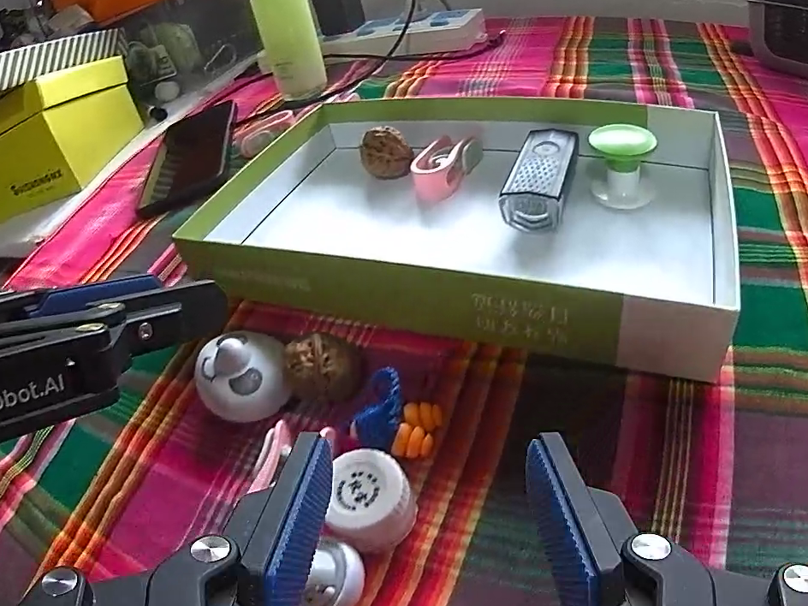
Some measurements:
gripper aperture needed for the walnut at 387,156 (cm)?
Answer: 2.9 cm
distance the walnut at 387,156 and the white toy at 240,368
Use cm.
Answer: 15.0 cm
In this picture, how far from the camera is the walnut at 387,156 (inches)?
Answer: 11.0 in
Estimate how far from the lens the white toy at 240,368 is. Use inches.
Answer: 7.3 in
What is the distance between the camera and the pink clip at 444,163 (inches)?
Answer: 10.3 in
